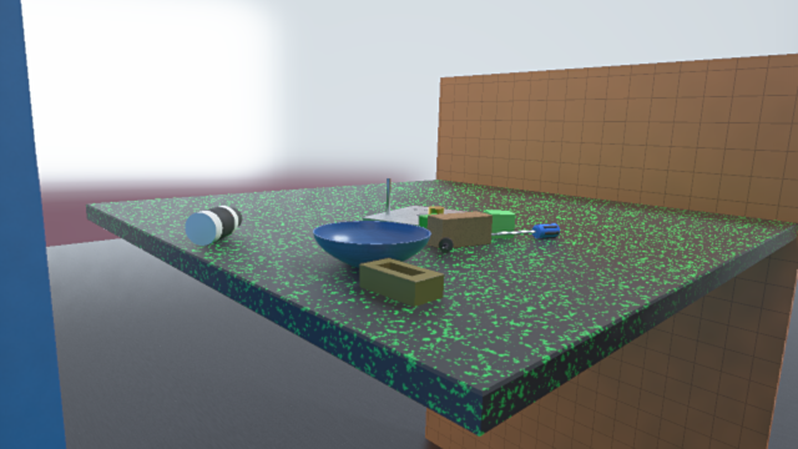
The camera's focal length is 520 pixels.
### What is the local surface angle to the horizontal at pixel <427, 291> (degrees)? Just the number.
90

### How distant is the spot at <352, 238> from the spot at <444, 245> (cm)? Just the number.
11.4

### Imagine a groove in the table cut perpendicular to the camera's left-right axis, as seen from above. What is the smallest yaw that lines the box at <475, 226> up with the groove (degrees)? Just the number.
59

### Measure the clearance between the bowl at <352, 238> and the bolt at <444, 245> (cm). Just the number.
2.9

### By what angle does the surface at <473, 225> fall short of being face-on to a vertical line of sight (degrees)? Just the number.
90

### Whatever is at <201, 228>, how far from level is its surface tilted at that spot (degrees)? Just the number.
90

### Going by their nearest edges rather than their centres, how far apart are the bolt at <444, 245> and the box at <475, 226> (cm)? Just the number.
0.8

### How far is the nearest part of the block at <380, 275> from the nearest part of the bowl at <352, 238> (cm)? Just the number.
0.9

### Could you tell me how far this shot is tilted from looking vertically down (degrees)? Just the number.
79

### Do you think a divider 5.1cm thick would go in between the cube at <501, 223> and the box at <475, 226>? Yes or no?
No.

